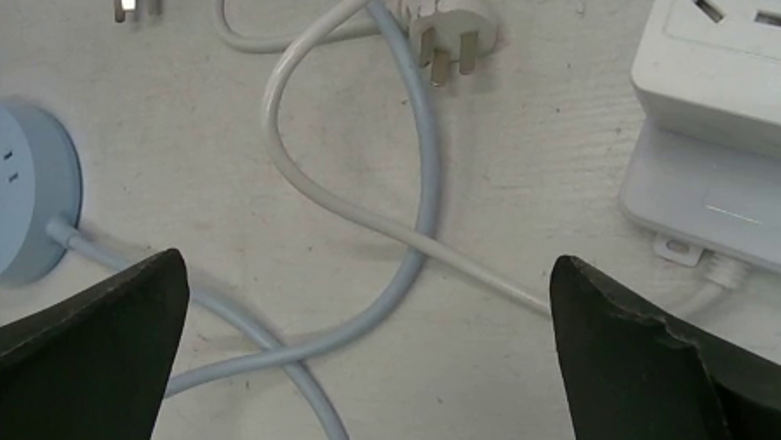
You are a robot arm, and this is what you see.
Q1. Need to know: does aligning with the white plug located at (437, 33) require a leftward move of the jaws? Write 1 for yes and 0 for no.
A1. 0

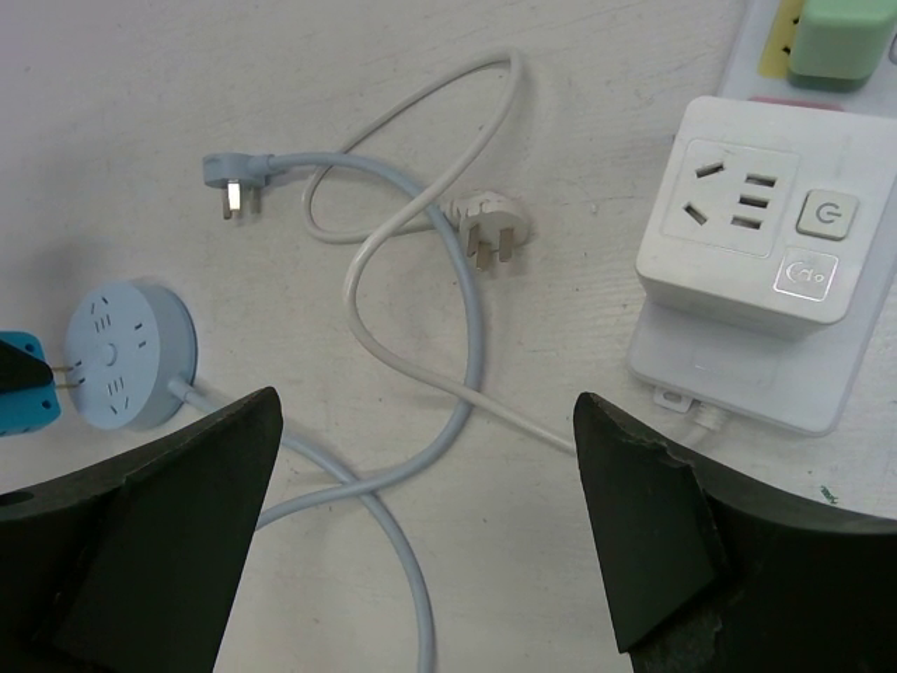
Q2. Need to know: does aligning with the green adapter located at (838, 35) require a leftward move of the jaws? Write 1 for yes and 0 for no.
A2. 0

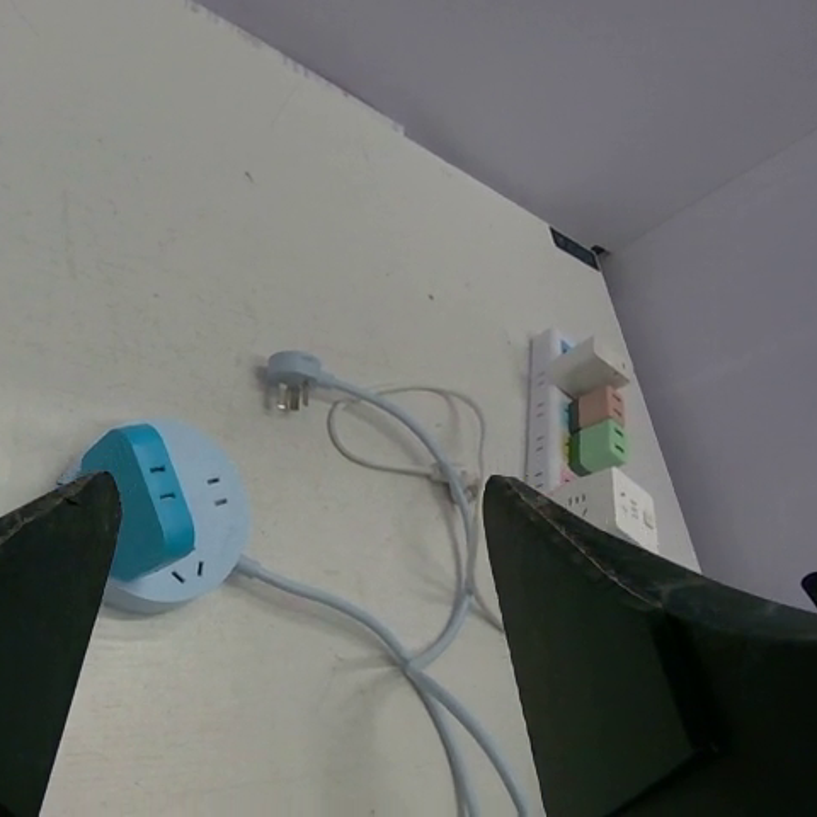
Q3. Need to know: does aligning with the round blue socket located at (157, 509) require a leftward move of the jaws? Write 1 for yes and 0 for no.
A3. 1

